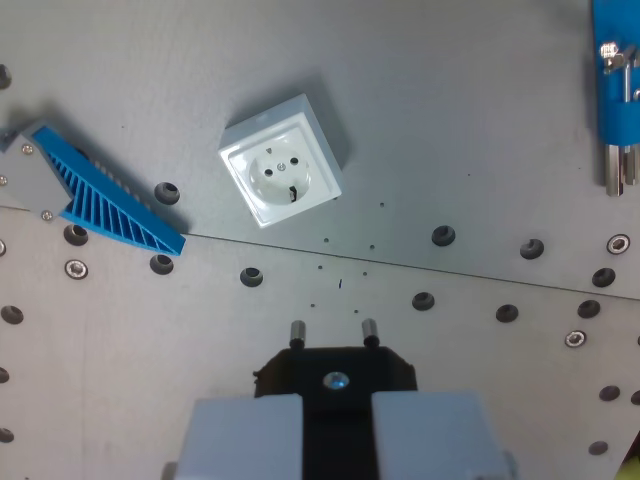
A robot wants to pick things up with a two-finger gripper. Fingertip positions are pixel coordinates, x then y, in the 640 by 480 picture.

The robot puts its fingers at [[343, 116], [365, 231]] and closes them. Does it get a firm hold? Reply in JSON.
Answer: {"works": false, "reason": "slips"}

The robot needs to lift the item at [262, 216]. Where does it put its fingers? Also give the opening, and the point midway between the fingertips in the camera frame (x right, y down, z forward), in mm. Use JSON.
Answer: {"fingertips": [[228, 182], [339, 134]], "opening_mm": 82, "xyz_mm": [-21, -61, 412]}

